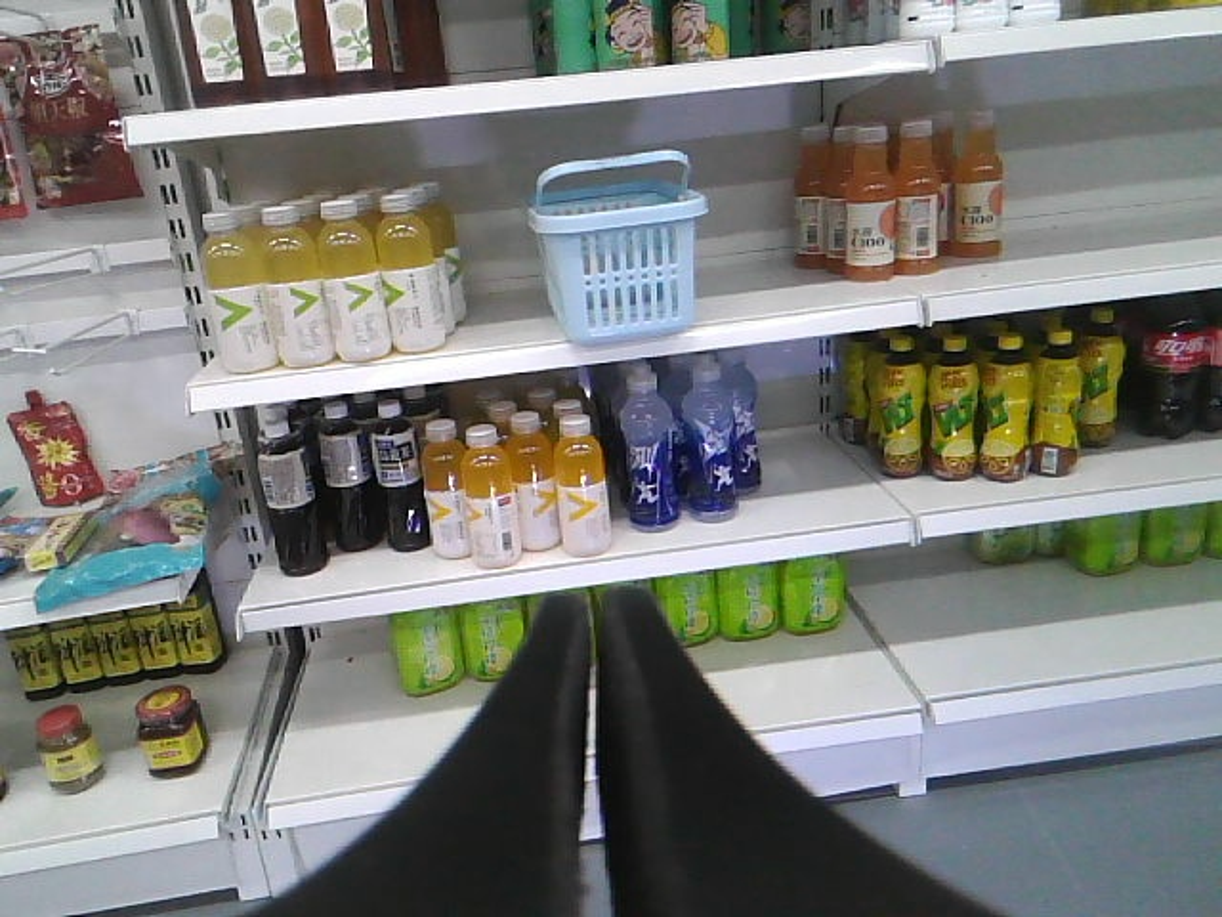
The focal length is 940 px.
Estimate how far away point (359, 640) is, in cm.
156.2
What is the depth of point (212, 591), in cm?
154.4
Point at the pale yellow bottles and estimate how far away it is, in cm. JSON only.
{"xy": [327, 277], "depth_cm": 109.0}
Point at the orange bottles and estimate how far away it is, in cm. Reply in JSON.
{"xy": [905, 191], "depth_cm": 113.5}
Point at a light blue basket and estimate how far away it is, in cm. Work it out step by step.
Pixel: (621, 255)
Endpoints: (540, 259), (695, 238)
Size in pixels = √((695 − 540)² + (259 − 238)²) = 156 px
True size ≈ 18.2 cm
Distance = focal length × true size ÷ size in pixels = 940 × 18.2 ÷ 156 = 109.7 cm
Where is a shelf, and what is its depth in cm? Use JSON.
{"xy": [764, 304], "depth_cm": 119.2}
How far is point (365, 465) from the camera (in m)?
1.295
